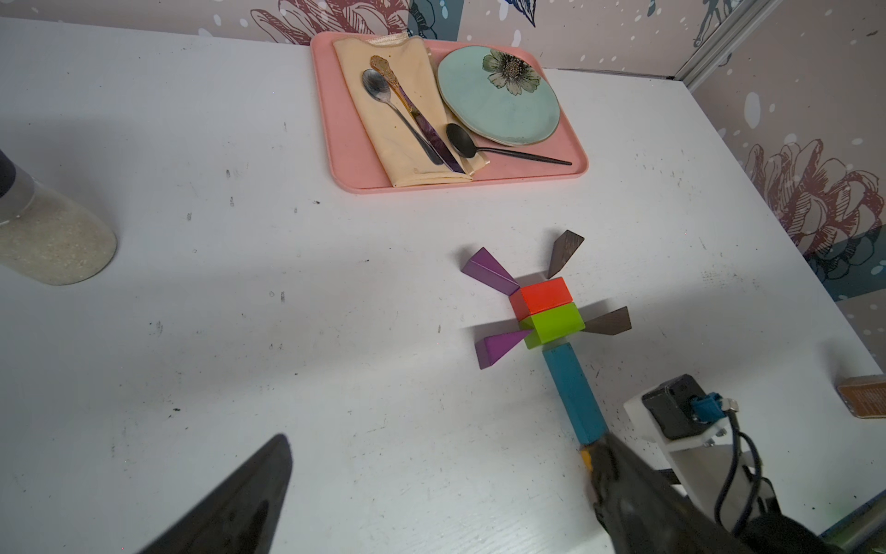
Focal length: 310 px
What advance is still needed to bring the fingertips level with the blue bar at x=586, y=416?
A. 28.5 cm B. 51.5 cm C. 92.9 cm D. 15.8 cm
D. 15.8 cm
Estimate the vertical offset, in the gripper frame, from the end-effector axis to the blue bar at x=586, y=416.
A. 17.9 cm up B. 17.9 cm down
B. 17.9 cm down
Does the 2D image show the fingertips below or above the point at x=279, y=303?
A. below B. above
A. below
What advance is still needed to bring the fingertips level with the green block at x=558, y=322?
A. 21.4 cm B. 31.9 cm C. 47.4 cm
A. 21.4 cm
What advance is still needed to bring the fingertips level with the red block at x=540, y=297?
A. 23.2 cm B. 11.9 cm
A. 23.2 cm
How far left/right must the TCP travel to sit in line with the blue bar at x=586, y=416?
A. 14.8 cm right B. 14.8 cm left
A. 14.8 cm right
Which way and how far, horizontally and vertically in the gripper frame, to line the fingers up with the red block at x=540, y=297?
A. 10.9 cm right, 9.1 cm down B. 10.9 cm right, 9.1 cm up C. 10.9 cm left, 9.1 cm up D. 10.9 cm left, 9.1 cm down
A. 10.9 cm right, 9.1 cm down
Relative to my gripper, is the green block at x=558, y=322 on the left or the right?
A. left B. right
B. right
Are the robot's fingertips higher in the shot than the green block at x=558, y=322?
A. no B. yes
A. no
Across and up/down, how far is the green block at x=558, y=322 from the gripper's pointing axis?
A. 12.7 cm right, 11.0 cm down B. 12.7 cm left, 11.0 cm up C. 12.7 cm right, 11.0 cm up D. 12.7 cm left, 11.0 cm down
A. 12.7 cm right, 11.0 cm down
